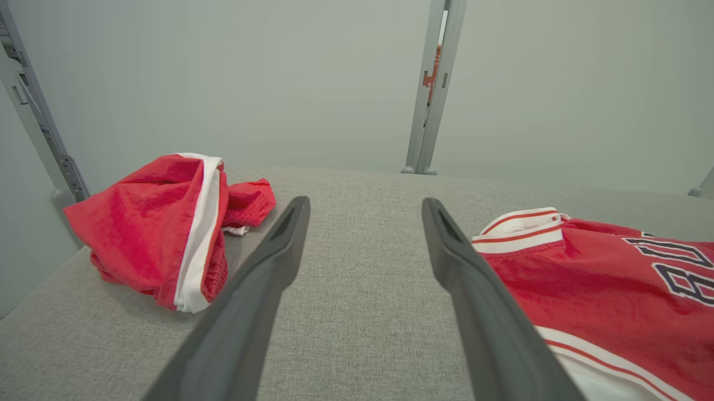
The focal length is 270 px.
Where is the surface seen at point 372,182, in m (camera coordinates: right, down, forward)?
(0.025, -0.014, 0.420)

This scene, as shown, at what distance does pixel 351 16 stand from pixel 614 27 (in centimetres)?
62.0

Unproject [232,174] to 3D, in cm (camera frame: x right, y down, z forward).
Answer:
(-19.6, -2.7, 42.9)

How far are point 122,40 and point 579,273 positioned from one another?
3.029ft

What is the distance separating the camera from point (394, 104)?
70.0 centimetres

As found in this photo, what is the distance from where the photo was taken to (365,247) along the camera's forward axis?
0.285 meters

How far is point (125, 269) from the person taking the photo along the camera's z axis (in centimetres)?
18.9

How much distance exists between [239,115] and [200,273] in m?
0.603

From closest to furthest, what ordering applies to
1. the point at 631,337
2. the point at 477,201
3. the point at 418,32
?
the point at 631,337 → the point at 477,201 → the point at 418,32

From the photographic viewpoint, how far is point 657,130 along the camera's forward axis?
0.733 meters

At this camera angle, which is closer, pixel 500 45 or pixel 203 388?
pixel 203 388

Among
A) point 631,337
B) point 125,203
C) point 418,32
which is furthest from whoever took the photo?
point 418,32

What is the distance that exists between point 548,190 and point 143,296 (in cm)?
54.7

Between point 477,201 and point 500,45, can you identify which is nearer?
point 477,201

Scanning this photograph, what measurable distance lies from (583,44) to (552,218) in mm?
642

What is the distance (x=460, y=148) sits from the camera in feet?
2.494

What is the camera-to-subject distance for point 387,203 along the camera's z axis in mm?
362

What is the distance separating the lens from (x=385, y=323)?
21.4 centimetres

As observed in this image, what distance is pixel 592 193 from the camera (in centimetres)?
44.7

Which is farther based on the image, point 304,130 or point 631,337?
point 304,130

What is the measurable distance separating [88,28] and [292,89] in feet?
1.582

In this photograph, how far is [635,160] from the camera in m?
0.778

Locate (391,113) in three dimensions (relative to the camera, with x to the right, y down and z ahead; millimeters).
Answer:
(90, -202, 711)
